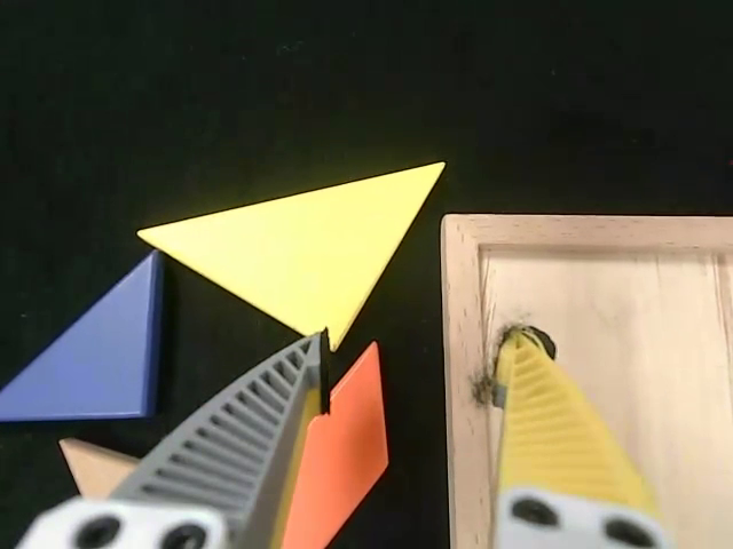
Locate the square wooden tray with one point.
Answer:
(464,344)

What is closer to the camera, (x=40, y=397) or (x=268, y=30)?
(x=40, y=397)

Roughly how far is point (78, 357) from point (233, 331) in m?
0.041

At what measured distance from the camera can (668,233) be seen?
15.7 cm

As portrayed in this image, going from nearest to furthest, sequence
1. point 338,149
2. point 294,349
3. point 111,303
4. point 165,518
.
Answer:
point 165,518 < point 294,349 < point 111,303 < point 338,149

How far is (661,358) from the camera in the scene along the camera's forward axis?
0.153 meters

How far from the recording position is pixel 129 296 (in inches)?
5.68

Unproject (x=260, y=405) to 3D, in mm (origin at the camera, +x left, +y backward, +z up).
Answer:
(18, -100, -26)

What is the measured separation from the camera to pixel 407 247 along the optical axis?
15.9 centimetres

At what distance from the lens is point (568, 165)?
16.8cm

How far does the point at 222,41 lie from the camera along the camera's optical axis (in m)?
0.174

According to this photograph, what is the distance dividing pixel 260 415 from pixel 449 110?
0.388 feet

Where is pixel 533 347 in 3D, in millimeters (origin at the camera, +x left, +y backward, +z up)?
(-42, -122, -18)

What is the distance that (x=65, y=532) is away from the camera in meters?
0.067

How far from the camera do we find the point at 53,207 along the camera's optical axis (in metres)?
0.159

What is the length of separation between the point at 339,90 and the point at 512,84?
0.057 m

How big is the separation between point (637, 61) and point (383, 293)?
0.390ft

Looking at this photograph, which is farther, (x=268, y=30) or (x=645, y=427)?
(x=268, y=30)
